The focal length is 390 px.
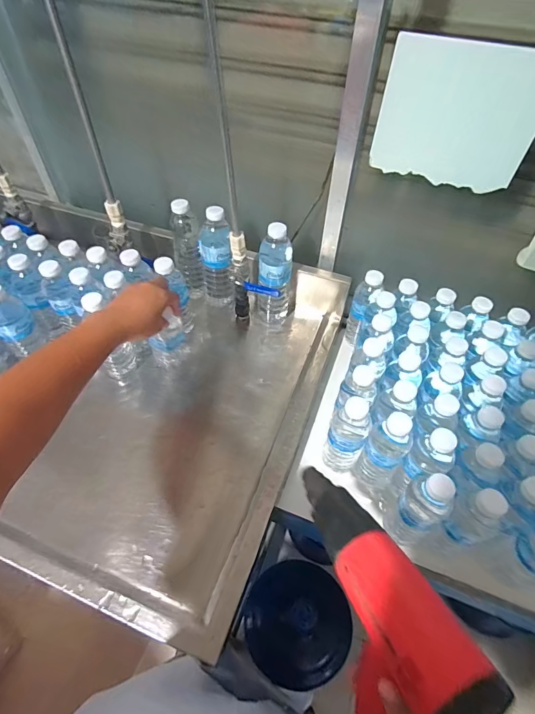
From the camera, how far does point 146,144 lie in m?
0.84

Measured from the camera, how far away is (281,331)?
802mm

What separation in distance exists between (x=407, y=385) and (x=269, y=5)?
75.7 cm

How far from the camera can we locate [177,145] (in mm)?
858

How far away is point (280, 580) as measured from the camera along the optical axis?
0.97 metres

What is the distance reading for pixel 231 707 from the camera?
0.36 meters

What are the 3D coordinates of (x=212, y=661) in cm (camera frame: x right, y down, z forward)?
(-6.5, 35.9, 45.4)

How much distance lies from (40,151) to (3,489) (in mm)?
868

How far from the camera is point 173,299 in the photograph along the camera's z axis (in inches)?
22.27

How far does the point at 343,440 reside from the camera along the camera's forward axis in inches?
22.53

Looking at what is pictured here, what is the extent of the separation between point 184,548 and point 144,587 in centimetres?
6.6

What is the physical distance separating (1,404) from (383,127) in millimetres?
600

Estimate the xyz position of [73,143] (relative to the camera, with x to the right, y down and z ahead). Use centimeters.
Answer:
(-47.5, -52.2, 94.4)

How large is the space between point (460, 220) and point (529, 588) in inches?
26.98

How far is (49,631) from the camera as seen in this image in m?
1.22

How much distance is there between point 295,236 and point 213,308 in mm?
228

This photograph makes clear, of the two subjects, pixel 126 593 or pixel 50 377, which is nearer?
pixel 50 377

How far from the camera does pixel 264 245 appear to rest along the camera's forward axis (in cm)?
68.3

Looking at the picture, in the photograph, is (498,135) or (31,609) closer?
(498,135)

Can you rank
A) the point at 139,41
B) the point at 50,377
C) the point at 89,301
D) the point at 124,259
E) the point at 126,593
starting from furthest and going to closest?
1. the point at 139,41
2. the point at 124,259
3. the point at 89,301
4. the point at 126,593
5. the point at 50,377

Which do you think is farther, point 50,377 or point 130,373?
point 130,373

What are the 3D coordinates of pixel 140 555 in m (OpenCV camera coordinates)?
(-0.172, 0.269, 0.524)

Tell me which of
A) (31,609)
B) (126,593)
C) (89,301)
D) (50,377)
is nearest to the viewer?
(50,377)
